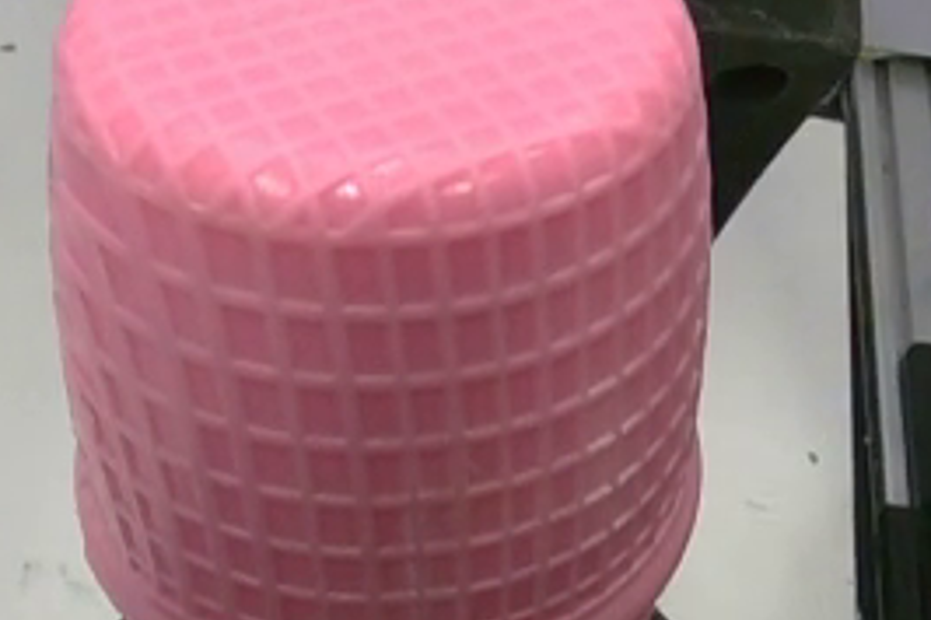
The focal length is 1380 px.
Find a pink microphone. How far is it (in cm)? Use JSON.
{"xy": [383, 117], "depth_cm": 6.8}
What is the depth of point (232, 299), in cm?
6.9
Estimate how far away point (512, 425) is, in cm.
7.5
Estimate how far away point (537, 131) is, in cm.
6.8
